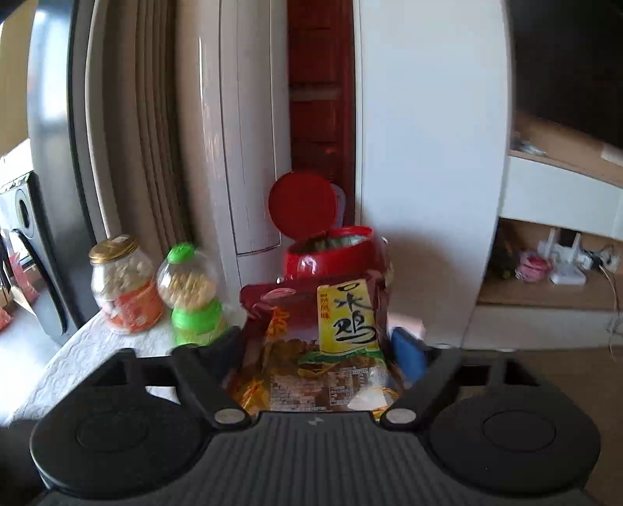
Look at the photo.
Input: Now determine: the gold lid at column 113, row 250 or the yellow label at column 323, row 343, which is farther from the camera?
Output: gold lid
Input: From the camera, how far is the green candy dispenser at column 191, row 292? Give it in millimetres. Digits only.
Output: 335
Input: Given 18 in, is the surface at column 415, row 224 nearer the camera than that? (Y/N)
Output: N.
